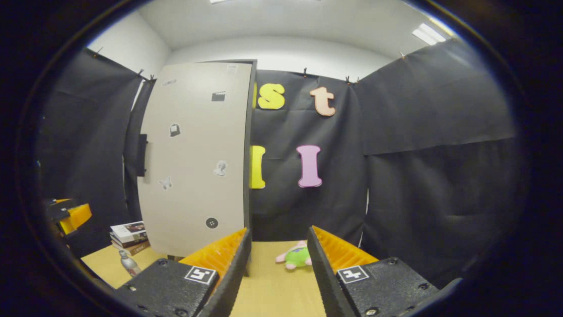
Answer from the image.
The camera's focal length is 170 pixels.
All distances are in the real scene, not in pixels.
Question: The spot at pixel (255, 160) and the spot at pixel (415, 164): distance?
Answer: I'd say 100.0 centimeters.

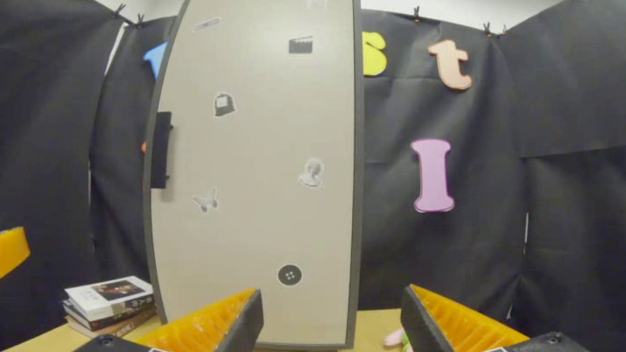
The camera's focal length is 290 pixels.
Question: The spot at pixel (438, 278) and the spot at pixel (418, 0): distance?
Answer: I'd say 146.2 centimeters.

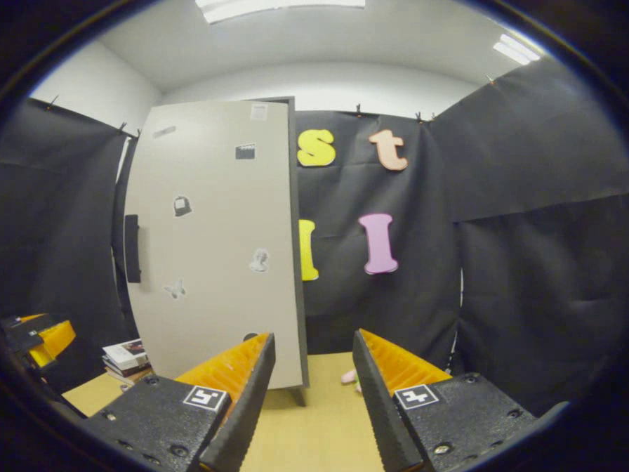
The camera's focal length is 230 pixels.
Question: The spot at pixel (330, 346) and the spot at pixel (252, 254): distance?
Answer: I'd say 80.2 centimeters.

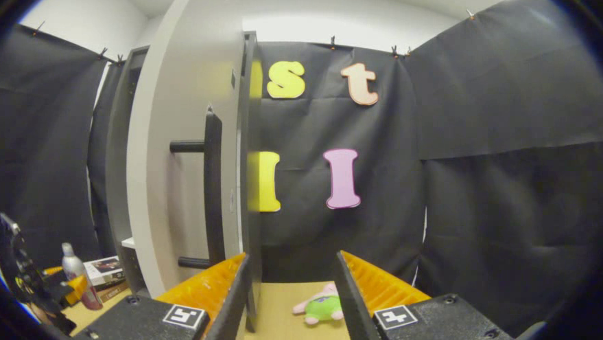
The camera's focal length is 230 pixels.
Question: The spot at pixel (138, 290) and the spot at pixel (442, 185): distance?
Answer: I'd say 131.4 centimeters.

